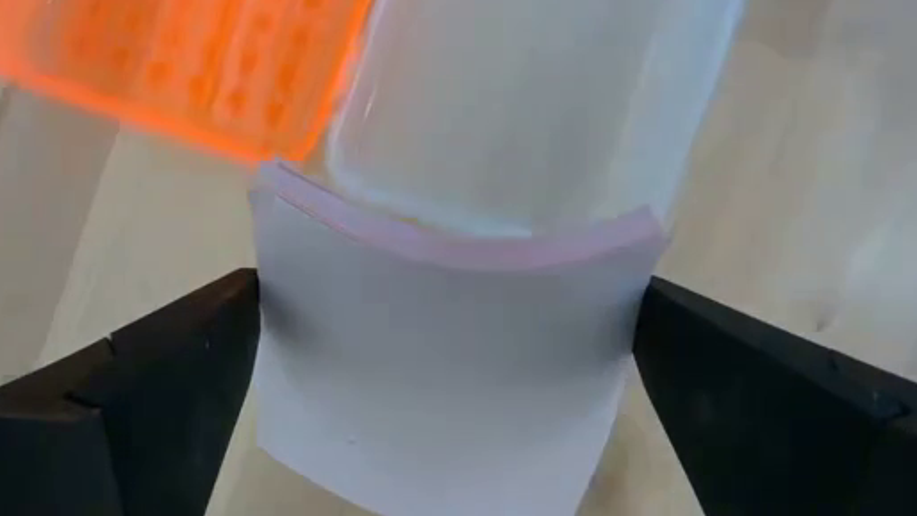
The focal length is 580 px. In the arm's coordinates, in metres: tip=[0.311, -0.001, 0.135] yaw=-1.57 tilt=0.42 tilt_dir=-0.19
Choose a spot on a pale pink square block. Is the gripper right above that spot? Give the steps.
Pale pink square block: at (443, 357)
Going straight down, the gripper lands at: (447, 302)
Offset right in the picture ≈ -0.002 m
Offset up in the picture ≈ -0.009 m
Picture right, in the arm's axes = (cos(yaw), sin(yaw)) = (cos(-1.57), sin(-1.57)) = (0.001, -1.000)
Picture up, in the arm's axes = (-sin(yaw), cos(yaw)) = (1.000, 0.001)
Move = offset right × picture right + offset up × picture up = -0.002 × (0.001, -1.000) + (-0.009) × (1.000, 0.001) = (-0.009, 0.002) m
New position = tip + move = (0.311, -0.001) + (-0.009, 0.002) = (0.302, 0.001) m
Length of the move = √((-0.009)² + 0.002²) = 0.009 m
Lined up (within 0.02 m)? 0.009 < 0.02, so yes
